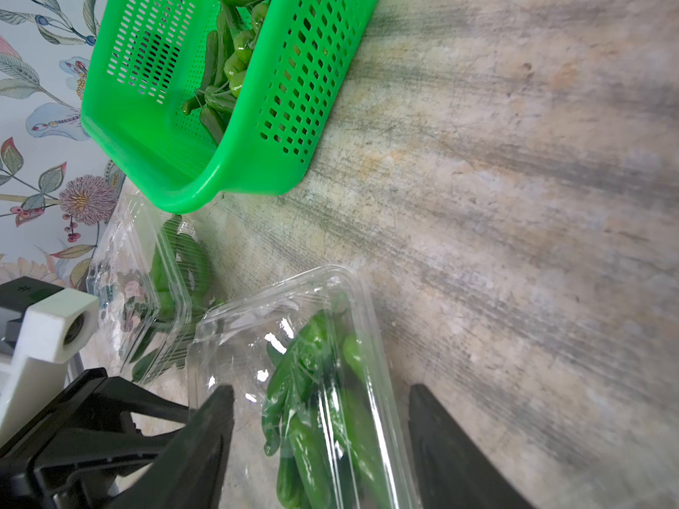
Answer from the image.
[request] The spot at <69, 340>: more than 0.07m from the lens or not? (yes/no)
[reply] yes
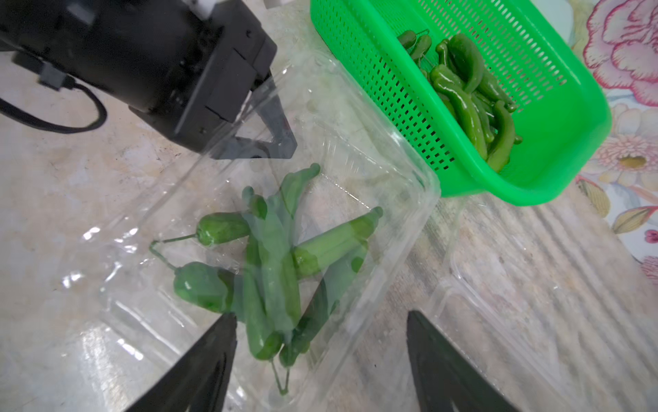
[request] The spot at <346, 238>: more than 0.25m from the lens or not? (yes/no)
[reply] no
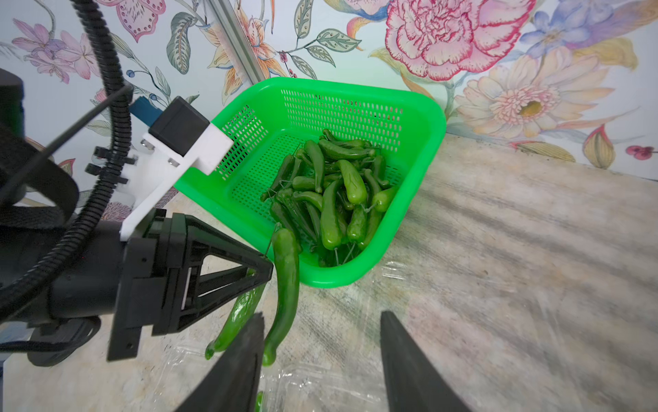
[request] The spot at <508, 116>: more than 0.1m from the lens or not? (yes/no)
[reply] yes
